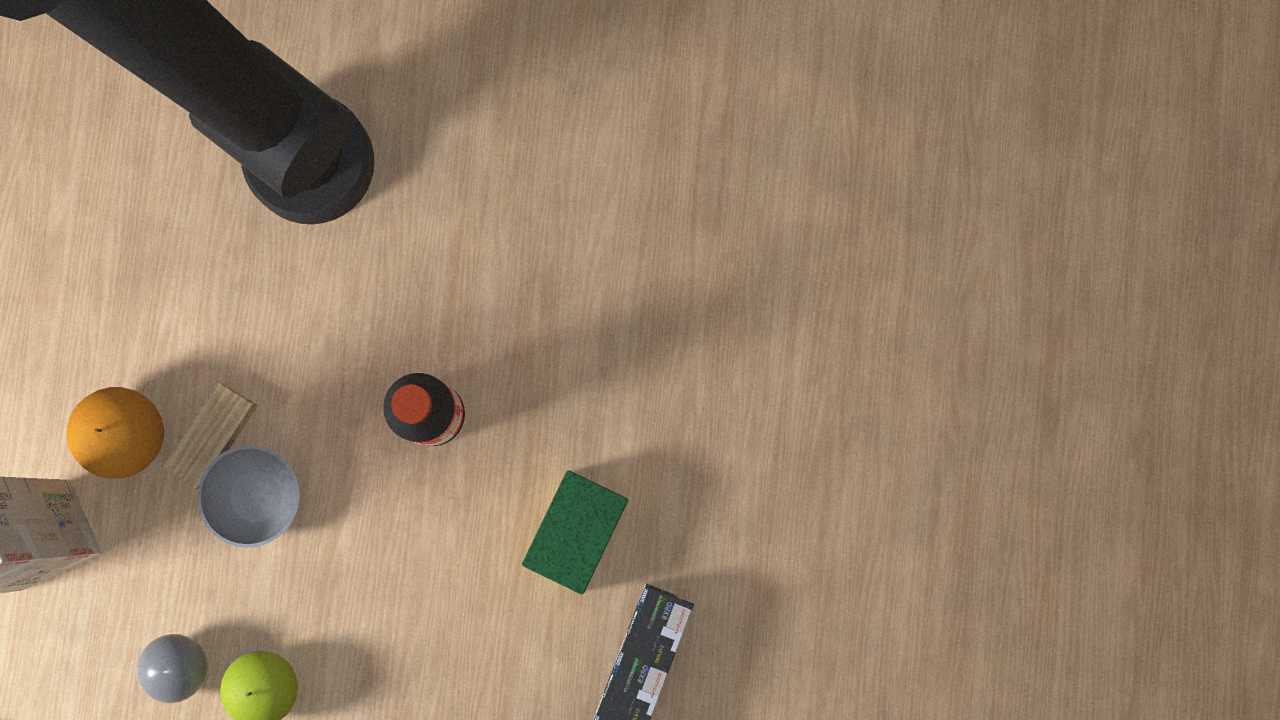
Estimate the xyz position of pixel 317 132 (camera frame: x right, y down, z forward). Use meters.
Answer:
(-0.244, -0.172, 1.109)

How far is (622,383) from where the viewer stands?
127.4 cm

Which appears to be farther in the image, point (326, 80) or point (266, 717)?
point (326, 80)

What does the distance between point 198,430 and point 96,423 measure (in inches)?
3.37

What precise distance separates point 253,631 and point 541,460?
0.285 meters

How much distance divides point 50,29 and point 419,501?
0.535 meters

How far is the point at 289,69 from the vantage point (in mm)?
1128

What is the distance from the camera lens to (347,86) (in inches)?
51.12

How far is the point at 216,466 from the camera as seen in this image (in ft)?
4.069

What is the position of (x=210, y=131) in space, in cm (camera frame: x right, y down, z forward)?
(-33.0, -17.5, 112.3)

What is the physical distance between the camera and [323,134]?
1.123 meters

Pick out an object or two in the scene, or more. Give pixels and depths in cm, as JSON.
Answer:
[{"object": "block", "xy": [210, 433], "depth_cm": 124.8}, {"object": "sponge", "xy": [575, 532], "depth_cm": 122.1}]

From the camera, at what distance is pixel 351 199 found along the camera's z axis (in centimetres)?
126.1

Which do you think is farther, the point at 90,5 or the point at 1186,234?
the point at 1186,234

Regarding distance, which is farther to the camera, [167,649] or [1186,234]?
[1186,234]

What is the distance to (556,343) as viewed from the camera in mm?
1277

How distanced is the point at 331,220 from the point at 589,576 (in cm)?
38.4

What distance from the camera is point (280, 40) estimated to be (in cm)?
130.2
